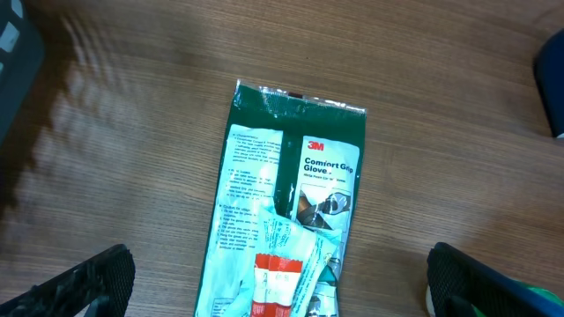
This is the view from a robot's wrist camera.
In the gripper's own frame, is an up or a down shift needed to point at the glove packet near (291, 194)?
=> down
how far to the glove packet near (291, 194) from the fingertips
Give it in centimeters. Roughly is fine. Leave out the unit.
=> 17
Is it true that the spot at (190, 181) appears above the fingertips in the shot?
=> yes
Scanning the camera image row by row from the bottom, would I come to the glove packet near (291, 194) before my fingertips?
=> no
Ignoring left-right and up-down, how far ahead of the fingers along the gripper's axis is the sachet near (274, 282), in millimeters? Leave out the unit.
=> 69
